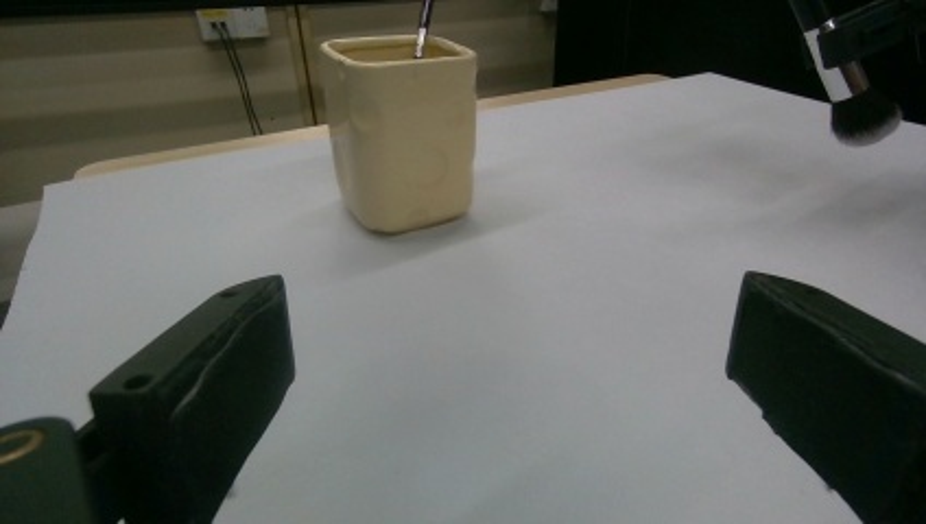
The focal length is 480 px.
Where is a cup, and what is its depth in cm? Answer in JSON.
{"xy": [402, 132], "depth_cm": 27.3}
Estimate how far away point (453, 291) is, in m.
0.269
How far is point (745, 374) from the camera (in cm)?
8.8
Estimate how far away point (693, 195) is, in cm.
37.3
